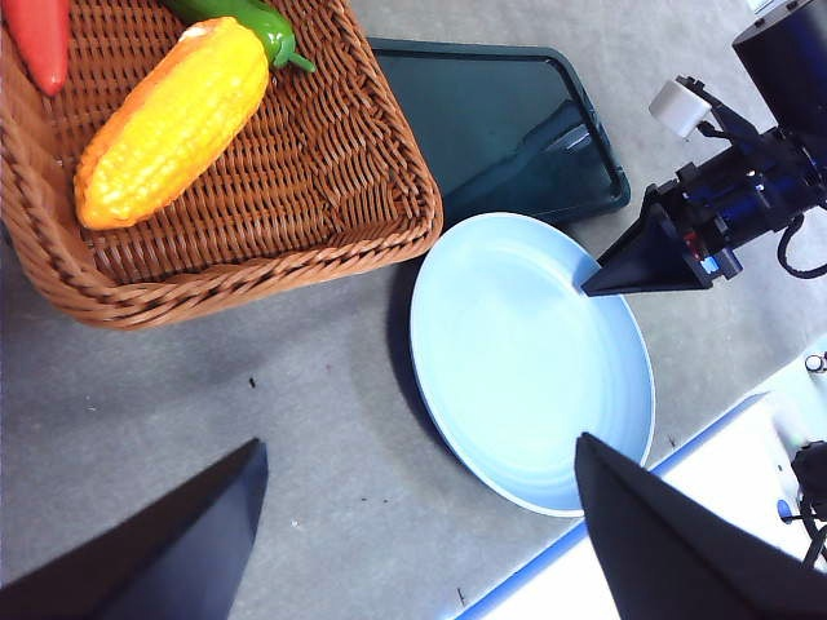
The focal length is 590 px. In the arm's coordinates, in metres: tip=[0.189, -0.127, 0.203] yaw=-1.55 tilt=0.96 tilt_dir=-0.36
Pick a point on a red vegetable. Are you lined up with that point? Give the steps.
Red vegetable: pixel (39, 39)
Going straight down, the gripper lands at: (231, 553)
Offset right in the picture ≈ -0.132 m
Offset up in the picture ≈ 0.209 m
Picture right, in the arm's axes = (cos(yaw), sin(yaw)) = (cos(-1.55), sin(-1.55)) = (0.021, -1.000)
Picture up, in the arm's axes = (-sin(yaw), cos(yaw)) = (1.000, 0.021)
Move = offset right × picture right + offset up × picture up = -0.132 × (0.021, -1.000) + 0.209 × (1.000, 0.021) = (0.206, 0.136) m
Target = tip + move = (0.189, -0.127) + (0.206, 0.136) = (0.395, 0.009) m
Length of the move = √(0.206² + 0.136²) = 0.247 m
Lined up (within 0.02 m)? 0.247 ≥ 0.02, so no
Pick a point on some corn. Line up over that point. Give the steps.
Corn: pixel (172, 123)
Going straight down, the gripper lands at: (231, 553)
Offset right in the picture ≈ -0.067 m
Offset up in the picture ≈ 0.169 m
Picture right, in the arm's axes = (cos(yaw), sin(yaw)) = (cos(-1.55), sin(-1.55)) = (0.021, -1.000)
Picture up, in the arm's axes = (-sin(yaw), cos(yaw)) = (1.000, 0.021)
Move = offset right × picture right + offset up × picture up = -0.067 × (0.021, -1.000) + 0.169 × (1.000, 0.021) = (0.168, 0.071) m
Target = tip + move = (0.189, -0.127) + (0.168, 0.071) = (0.357, -0.056) m
Length of the move = √(0.168² + 0.071²) = 0.182 m
Lined up before moving (within 0.02 m)? 0.182 ≥ 0.02, so no
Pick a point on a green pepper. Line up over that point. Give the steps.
Green pepper: pixel (250, 21)
Going straight down, the gripper lands at: (231, 553)
Offset right in the picture ≈ -0.045 m (as if seen from straight overhead; perspective puts the point's pixel right of the landing spot)
Offset up in the picture ≈ 0.260 m
Picture right, in the arm's axes = (cos(yaw), sin(yaw)) = (cos(-1.55), sin(-1.55)) = (0.021, -1.000)
Picture up, in the arm's axes = (-sin(yaw), cos(yaw)) = (1.000, 0.021)
Move = offset right × picture right + offset up × picture up = -0.045 × (0.021, -1.000) + 0.260 × (1.000, 0.021) = (0.259, 0.050) m
Target = tip + move = (0.189, -0.127) + (0.259, 0.050) = (0.448, -0.077) m
Length of the move = √(0.259² + 0.050²) = 0.264 m
Lined up before moving (within 0.02 m)? 0.264 ≥ 0.02, so no
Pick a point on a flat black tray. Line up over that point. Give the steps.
Flat black tray: pixel (505, 123)
Going straight down, the gripper lands at: (231, 553)
Offset right in the picture ≈ 0.164 m
Offset up in the picture ≈ 0.332 m
Picture right, in the arm's axes = (cos(yaw), sin(yaw)) = (cos(-1.55), sin(-1.55)) = (0.021, -1.000)
Picture up, in the arm's axes = (-sin(yaw), cos(yaw)) = (1.000, 0.021)
Move = offset right × picture right + offset up × picture up = 0.164 × (0.021, -1.000) + 0.332 × (1.000, 0.021) = (0.335, -0.157) m
Target = tip + move = (0.189, -0.127) + (0.335, -0.157) = (0.524, -0.284) m
Length of the move = √(0.335² + (-0.157)²) = 0.370 m
Lined up before moving (within 0.02 m)? 0.370 ≥ 0.02, so no
